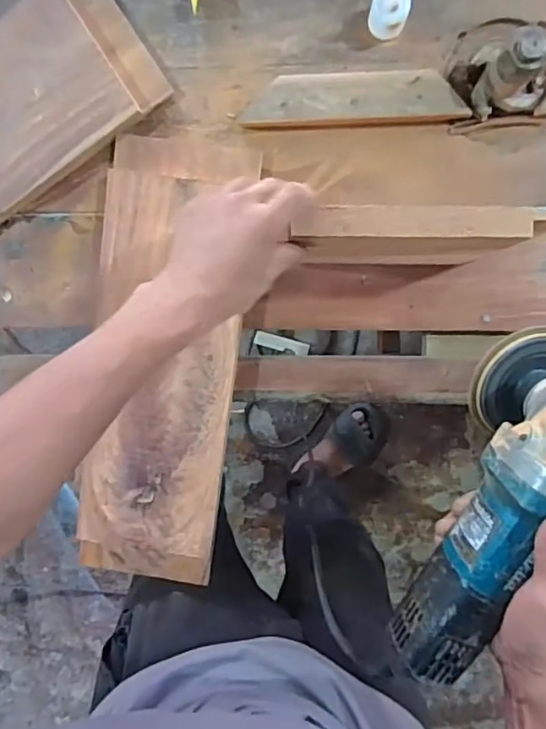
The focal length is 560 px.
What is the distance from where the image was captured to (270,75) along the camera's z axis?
581 mm

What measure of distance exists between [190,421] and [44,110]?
359 mm

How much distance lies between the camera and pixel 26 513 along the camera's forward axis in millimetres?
345

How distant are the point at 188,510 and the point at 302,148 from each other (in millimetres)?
412

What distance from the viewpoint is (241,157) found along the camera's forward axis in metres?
0.586

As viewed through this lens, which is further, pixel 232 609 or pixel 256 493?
pixel 256 493

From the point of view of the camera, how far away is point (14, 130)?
22.90 inches

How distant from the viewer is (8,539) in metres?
0.348

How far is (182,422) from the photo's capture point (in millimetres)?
614

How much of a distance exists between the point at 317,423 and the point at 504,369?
938 mm

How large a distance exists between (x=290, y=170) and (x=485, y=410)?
32.7 cm

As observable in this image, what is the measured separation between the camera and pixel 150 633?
0.603 m

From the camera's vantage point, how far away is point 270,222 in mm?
390

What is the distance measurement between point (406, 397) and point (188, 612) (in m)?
0.348

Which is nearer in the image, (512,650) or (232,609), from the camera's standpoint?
(512,650)

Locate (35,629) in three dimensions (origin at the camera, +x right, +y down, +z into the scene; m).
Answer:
(-0.629, 0.701, 1.478)

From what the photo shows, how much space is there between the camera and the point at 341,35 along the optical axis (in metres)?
0.572

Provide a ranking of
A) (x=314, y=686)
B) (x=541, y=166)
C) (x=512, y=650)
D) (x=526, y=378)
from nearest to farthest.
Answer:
(x=512, y=650), (x=526, y=378), (x=314, y=686), (x=541, y=166)

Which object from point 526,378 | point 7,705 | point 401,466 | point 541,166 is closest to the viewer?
point 526,378

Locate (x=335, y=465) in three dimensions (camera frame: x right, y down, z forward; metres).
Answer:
(0.143, 0.233, 1.289)

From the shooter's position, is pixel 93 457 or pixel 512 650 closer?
pixel 512 650

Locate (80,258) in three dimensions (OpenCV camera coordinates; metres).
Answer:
(-0.213, -0.117, 0.618)

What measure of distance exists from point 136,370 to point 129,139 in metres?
0.329
